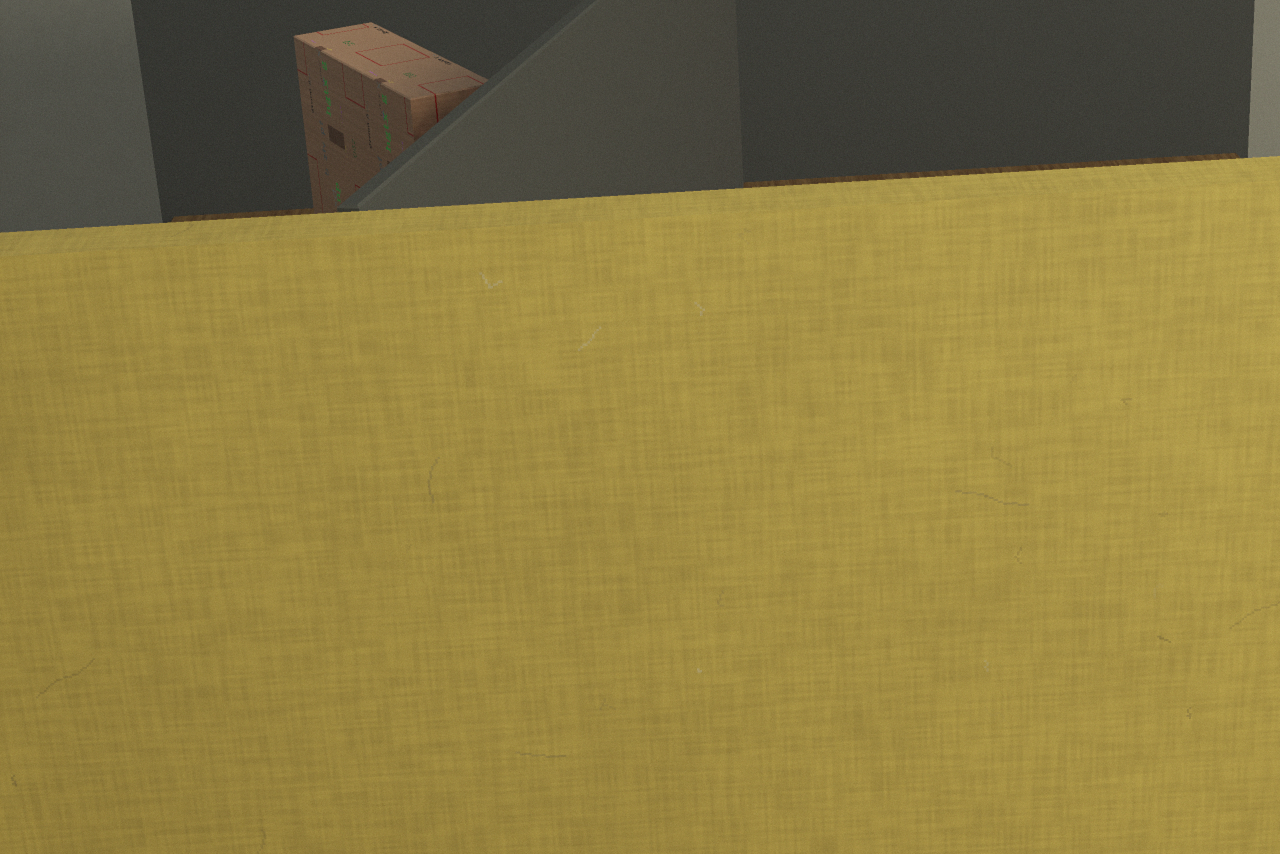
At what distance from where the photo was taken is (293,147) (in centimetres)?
231.8

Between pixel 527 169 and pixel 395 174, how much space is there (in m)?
0.148

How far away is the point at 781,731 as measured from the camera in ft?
2.196

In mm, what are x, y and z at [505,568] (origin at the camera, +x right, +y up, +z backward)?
(-37, -38, -648)

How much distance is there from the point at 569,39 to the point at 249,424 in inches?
17.45

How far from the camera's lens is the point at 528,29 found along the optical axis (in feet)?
7.466

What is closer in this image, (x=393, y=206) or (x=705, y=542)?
(x=705, y=542)

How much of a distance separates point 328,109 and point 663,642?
3.287 feet

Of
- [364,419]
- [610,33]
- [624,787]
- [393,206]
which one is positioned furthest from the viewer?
[610,33]

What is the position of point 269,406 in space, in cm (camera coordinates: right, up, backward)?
(-9.7, 0.5, -62.8)

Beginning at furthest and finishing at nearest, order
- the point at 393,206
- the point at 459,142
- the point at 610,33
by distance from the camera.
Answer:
the point at 610,33 → the point at 459,142 → the point at 393,206

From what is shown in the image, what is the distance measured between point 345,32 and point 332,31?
0.011m

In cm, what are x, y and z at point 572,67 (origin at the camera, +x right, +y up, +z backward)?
(-2.9, 15.7, -104.0)

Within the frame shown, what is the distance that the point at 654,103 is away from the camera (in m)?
1.174

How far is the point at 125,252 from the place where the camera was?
0.611 metres

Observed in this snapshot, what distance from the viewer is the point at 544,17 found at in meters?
2.271

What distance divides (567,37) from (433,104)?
447 mm

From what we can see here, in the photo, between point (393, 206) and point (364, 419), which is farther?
point (393, 206)

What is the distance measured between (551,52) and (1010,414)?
0.431 metres

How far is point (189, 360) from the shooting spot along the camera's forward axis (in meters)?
0.623

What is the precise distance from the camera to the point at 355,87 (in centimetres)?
154.1

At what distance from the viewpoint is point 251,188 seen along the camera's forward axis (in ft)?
7.657

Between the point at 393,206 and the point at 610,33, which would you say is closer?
the point at 393,206
